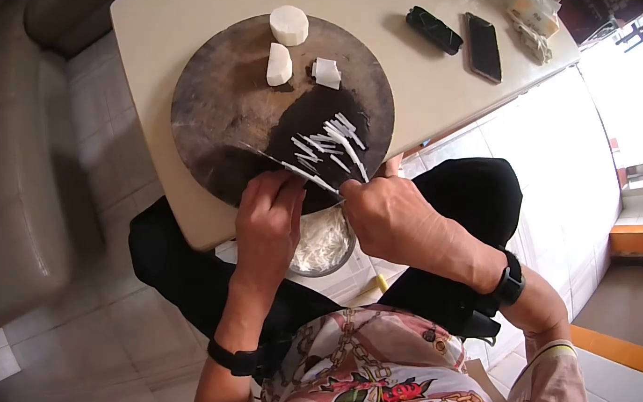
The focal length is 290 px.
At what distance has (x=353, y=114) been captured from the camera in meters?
0.38

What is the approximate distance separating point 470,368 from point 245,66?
534 millimetres

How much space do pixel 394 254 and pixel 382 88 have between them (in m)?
0.25

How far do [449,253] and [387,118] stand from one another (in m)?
0.22

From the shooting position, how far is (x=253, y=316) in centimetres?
29.8

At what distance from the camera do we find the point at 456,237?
24.0cm

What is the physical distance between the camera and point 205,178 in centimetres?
35.0

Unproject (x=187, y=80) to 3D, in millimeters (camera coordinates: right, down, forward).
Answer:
(-189, -177, 359)

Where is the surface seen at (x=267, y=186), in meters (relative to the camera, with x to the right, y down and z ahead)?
(-0.059, -0.016, 0.310)

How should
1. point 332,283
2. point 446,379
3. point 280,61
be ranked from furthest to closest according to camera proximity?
point 332,283 → point 280,61 → point 446,379

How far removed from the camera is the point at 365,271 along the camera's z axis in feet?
2.92

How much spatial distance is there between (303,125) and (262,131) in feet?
0.18

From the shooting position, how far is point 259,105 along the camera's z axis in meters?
0.37

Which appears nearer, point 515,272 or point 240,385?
point 515,272

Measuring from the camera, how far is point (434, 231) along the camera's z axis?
23.9 centimetres

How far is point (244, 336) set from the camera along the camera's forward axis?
0.29 metres

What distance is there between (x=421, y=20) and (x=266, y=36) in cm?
28.1

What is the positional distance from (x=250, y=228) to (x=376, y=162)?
183 millimetres

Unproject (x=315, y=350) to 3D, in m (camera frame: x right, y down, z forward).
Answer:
(-0.003, 0.201, 0.351)

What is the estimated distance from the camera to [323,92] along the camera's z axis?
37.4 centimetres

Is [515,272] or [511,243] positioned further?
[511,243]

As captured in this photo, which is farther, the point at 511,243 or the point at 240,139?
the point at 511,243

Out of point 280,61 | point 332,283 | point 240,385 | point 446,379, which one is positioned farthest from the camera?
point 332,283
